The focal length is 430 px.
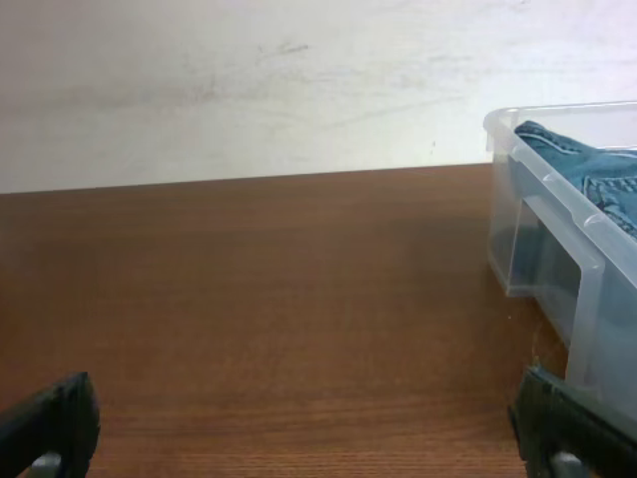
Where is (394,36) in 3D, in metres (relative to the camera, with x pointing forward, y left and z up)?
(0.537, -0.095, 0.252)

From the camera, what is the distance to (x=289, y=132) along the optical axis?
0.60 metres

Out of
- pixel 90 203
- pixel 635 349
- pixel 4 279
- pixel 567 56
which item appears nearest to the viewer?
pixel 635 349

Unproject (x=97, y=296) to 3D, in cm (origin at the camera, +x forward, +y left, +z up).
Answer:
(41.3, 21.5, -5.6)

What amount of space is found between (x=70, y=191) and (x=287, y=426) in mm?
541

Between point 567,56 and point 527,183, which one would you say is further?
point 567,56

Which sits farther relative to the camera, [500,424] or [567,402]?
[500,424]

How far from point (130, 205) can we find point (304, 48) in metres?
0.31

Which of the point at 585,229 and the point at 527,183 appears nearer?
the point at 585,229

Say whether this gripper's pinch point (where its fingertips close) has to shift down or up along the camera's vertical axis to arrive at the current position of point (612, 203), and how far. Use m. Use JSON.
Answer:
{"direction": "up", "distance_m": 0.056}

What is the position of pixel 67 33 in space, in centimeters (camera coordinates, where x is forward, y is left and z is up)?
(53.5, 31.9, 26.0)

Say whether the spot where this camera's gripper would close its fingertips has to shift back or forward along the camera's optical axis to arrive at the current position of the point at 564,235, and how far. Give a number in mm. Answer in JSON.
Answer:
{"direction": "forward", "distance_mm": 162}

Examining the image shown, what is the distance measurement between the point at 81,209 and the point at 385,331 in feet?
1.53

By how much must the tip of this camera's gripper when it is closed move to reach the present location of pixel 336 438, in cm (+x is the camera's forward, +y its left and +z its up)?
(17.5, -1.4, -9.2)

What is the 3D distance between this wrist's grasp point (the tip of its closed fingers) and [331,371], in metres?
0.23

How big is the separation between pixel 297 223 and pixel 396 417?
27.4 cm

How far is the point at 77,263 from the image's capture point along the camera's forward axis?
46.8 centimetres

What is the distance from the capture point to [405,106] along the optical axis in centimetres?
58.2

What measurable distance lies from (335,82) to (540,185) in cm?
35.8

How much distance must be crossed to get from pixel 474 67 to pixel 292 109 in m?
0.24

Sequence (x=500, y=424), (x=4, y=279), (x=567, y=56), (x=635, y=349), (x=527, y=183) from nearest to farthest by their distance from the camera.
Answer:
(x=635, y=349), (x=500, y=424), (x=527, y=183), (x=4, y=279), (x=567, y=56)

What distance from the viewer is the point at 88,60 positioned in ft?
1.81

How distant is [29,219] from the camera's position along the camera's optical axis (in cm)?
57.0

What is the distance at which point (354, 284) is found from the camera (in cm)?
40.1

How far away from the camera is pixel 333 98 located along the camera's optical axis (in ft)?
1.90

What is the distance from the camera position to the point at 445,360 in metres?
0.32

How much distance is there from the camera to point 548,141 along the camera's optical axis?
1.164ft
